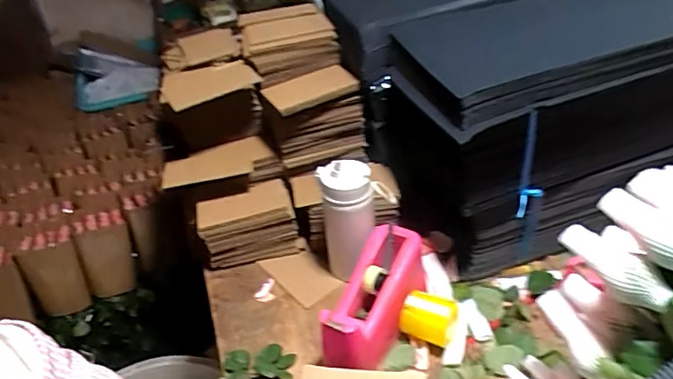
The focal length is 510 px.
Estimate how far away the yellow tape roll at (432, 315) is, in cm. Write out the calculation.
Edges: (401, 309), (453, 326)
Physical span ~ 7.3 cm
Apparent span = sqrt((453 - 401)**2 + (326 - 309)**2) = 55 px
Distance = focal length * physical span / apparent span = 510 * 7.3 / 55 = 67.7 cm
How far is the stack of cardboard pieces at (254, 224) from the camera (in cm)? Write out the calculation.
Edges: (197, 235), (295, 213)
Physical span ~ 16.6 cm
Apparent span = sqrt((295 - 197)**2 + (235 - 213)**2) = 100 px
Distance = focal length * physical span / apparent span = 510 * 16.6 / 100 = 84.7 cm
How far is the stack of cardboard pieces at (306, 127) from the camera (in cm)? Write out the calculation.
Edges: (264, 134), (360, 101)
Physical span ~ 16.5 cm
Apparent span = sqrt((360 - 264)**2 + (134 - 101)**2) = 102 px
Distance = focal length * physical span / apparent span = 510 * 16.5 / 102 = 82.5 cm
